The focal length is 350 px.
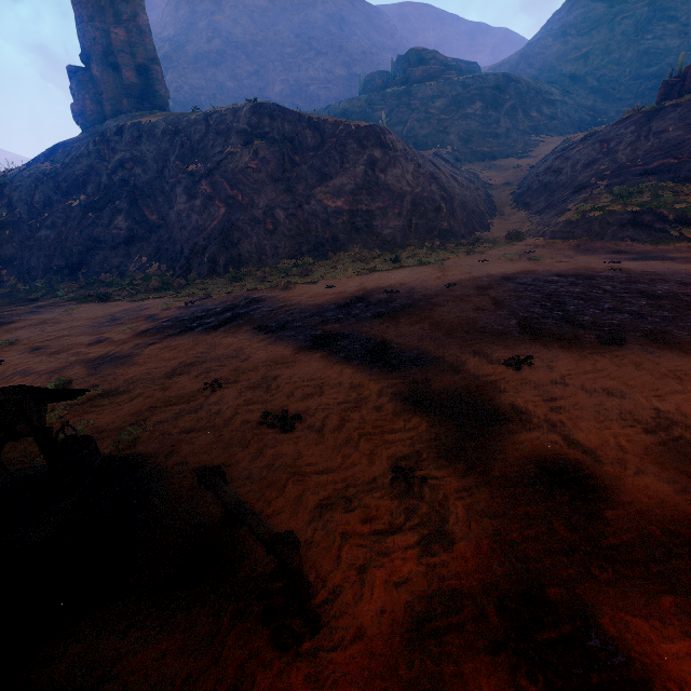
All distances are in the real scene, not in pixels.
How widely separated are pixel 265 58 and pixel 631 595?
101 meters

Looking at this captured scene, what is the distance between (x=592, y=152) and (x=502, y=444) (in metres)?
31.4

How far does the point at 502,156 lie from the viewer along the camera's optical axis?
48156 mm

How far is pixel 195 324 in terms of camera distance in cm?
1380

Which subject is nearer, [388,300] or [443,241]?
[388,300]

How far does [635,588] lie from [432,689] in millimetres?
2233

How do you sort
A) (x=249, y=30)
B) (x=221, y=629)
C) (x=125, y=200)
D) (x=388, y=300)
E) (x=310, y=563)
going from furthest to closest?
(x=249, y=30) > (x=125, y=200) > (x=388, y=300) > (x=310, y=563) > (x=221, y=629)

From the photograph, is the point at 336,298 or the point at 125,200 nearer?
the point at 336,298

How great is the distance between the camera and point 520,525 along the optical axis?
4145 mm

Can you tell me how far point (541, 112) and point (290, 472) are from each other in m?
65.5

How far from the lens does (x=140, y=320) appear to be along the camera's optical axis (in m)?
15.4

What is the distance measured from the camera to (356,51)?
77.1 meters

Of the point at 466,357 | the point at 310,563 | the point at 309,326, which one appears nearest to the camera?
the point at 310,563

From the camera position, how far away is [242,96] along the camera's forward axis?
242ft

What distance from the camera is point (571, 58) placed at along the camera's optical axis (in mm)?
61531

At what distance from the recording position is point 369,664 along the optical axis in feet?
10.0

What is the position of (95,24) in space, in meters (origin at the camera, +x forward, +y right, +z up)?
(40.62, -29.39, 37.77)

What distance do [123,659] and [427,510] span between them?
3.49 metres

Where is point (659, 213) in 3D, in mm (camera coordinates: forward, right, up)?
(17828, 16185, 6825)

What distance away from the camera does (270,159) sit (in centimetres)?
2717

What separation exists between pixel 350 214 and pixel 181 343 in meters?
17.7

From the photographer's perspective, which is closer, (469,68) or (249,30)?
(469,68)

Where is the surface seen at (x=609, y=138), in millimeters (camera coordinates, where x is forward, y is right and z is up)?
(26141, 19973, 15644)
